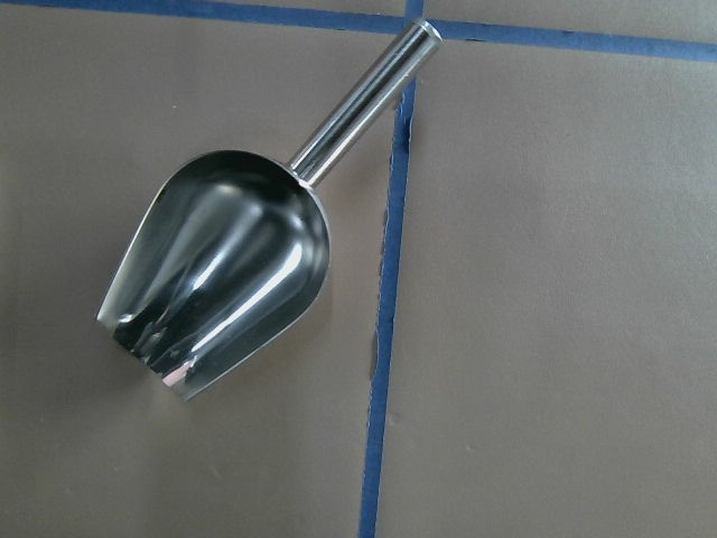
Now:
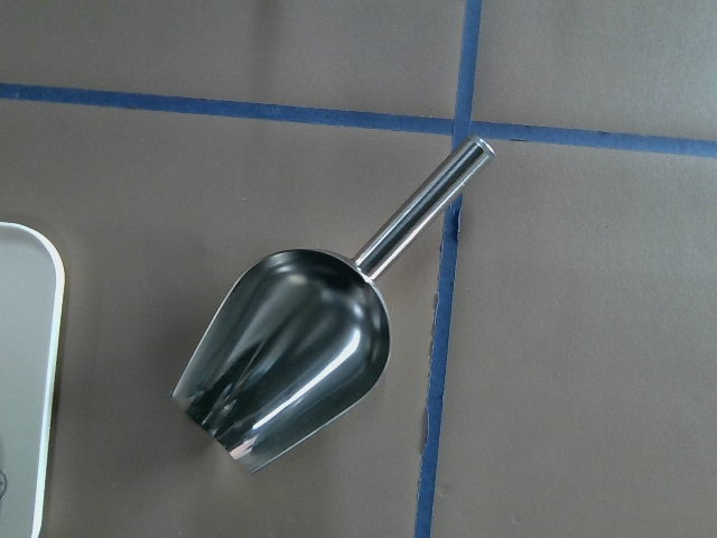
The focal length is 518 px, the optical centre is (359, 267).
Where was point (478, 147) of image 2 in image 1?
[424, 31]
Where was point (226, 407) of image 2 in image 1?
[158, 331]
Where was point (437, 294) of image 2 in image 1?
[387, 209]
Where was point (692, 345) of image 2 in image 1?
[658, 262]
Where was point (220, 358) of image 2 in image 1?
[147, 276]
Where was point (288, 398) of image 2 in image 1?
[224, 320]
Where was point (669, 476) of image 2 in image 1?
[631, 400]
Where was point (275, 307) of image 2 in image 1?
[205, 220]
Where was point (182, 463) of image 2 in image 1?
[115, 395]
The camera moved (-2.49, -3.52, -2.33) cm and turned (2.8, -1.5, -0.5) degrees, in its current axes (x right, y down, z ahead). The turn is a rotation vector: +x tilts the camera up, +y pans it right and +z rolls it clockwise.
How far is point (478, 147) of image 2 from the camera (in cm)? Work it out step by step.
Match in image 1: (424, 31)
Lens distortion: small
Corrected for the turn = (424, 31) rotated by (-2.8, 1.5, 0.5) degrees = (438, 61)
Shift in y = 61 − 147 = -86 px
Pixels from centre = 61 − 267 = -206 px
Depth = (focal length × move down − pixels from centre × move ahead) / shift = (518 × (-3.52) − (-206) × (-2.33)) / (-86) = (-1823.36 − 479.98) / (-86) = -2303.34 / (-86) = 26.8 cm
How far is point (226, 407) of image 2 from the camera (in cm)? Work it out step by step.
Match in image 1: (158, 331)
Lens distortion: small
Corrected for the turn = (158, 331) rotated by (-2.8, 1.5, 0.5) degrees = (171, 354)
Shift in x = 171 − 226 = -55 px
Pixels from centre = 171 − 359 = -188 px
Depth = (focal length × move right − pixels from centre × move ahead) / shift = (518 × (-2.49) − (-188) × (-2.33)) / (-55) = (-1289.82 − 438.04) / (-55) = -1727.86 / (-55) = 31.4 cm
